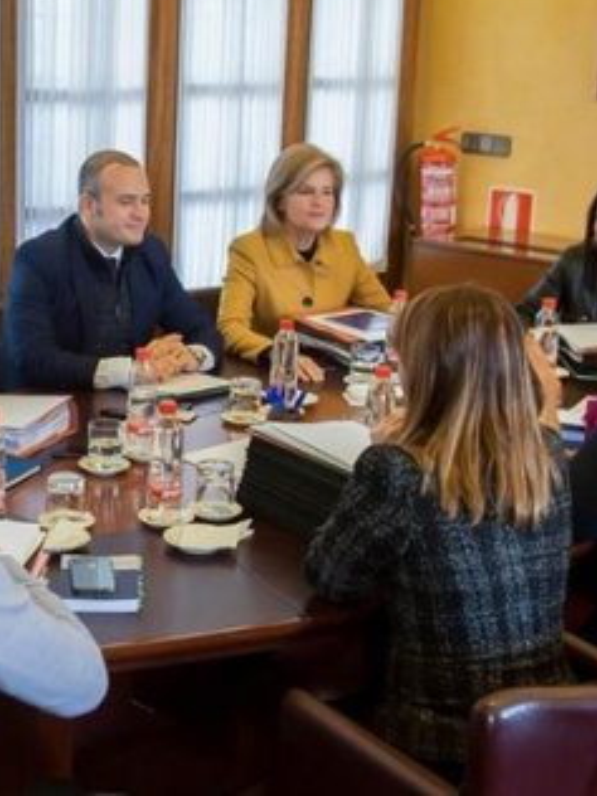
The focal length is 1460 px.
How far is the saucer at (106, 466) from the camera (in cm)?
259.4
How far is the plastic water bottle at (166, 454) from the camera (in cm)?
244.9
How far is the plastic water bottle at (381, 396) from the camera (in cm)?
294.7
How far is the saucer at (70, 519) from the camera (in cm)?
230.3
